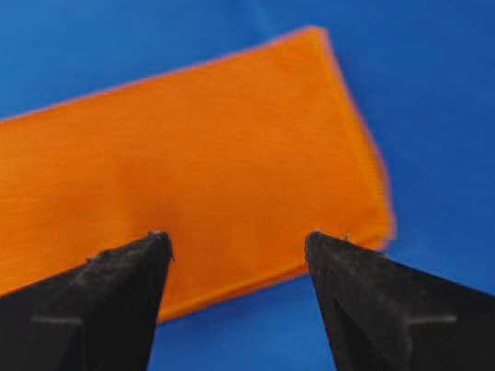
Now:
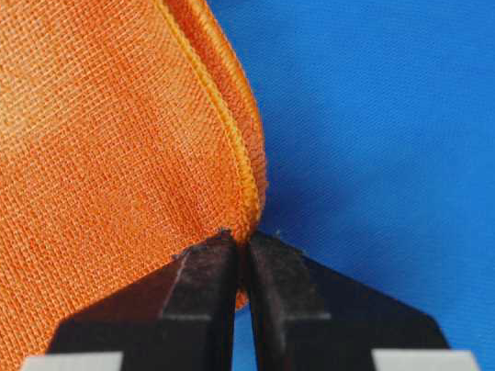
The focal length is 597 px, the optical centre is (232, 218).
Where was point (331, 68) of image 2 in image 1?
[469, 134]
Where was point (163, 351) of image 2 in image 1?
on the gripper
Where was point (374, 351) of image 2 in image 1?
on the gripper
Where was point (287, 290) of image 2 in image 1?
on the gripper
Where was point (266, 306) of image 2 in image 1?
on the gripper
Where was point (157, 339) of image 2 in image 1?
on the gripper
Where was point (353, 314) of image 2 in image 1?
on the gripper
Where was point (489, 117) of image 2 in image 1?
out of view
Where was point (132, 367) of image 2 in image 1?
on the gripper
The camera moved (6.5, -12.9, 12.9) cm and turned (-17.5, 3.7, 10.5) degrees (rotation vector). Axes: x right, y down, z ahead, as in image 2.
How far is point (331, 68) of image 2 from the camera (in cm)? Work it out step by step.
Same point in image 1: (469, 134)
Lens distortion: small
Corrected for the turn = (469, 134) rotated by (17.5, -3.7, -10.5) degrees = (410, -105)
Parallax in y = -105 - 68 = -173 px
Pixels from centre = -105 - 218 = -323 px
Depth = (focal length * move down - pixels from centre * move ahead) / parallax = (597 * (-12.9) - (-323) * 12.9) / (-173) = (-7701.3 - (-4166.7)) / (-173) = -3534.6 / (-173) = 20.4 cm
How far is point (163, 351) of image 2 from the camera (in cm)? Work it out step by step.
Same point in image 1: it moves with the camera, so can't triangulate
Depth: about 8.5 cm
